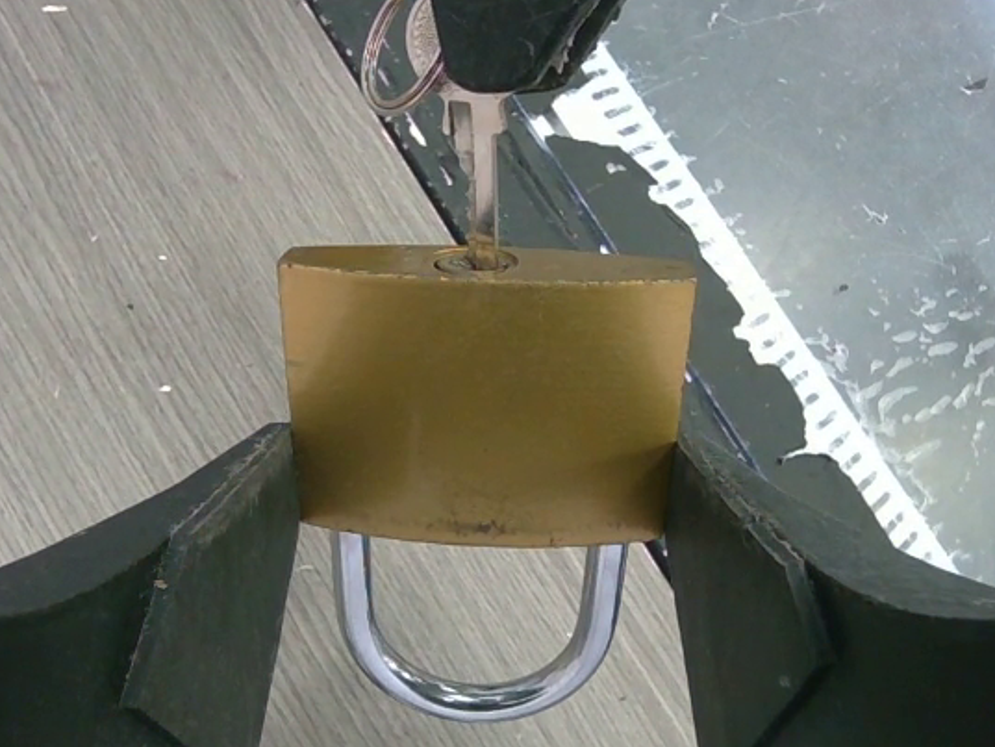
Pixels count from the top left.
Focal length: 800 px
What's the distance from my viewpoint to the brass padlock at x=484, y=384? 12.8 cm
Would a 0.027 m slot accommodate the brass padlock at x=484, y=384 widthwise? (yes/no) no
